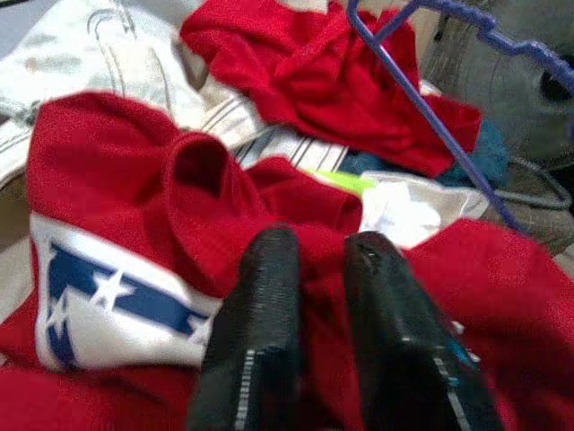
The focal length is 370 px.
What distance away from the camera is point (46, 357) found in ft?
0.390

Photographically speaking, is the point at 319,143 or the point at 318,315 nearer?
the point at 318,315

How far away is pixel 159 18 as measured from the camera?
0.326 m

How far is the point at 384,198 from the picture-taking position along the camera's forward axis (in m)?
0.233

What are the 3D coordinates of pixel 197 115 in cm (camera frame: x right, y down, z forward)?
(-7.2, -8.1, 28.0)

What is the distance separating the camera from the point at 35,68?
0.235m

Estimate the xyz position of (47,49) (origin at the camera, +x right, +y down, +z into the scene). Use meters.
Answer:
(-0.167, -0.118, 0.247)

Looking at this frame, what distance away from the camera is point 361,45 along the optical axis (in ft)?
1.004

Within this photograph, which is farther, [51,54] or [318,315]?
[51,54]

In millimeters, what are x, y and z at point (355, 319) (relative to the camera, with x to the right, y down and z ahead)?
(13, 20, 75)

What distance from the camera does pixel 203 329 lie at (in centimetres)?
11.0

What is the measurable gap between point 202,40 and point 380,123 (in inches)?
6.50

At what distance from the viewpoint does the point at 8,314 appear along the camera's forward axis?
15.5 cm

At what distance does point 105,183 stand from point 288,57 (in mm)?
236

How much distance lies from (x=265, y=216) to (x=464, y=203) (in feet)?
0.454

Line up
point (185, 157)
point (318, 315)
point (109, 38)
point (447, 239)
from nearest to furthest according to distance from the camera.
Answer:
point (318, 315) < point (185, 157) < point (447, 239) < point (109, 38)

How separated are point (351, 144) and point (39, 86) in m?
0.220

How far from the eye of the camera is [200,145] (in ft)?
0.441

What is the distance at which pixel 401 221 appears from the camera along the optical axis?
0.728ft

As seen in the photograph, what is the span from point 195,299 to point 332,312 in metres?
0.045

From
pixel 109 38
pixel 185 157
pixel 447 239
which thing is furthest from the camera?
pixel 109 38

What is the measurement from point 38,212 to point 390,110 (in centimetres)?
26.1

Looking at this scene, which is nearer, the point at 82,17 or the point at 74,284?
the point at 74,284
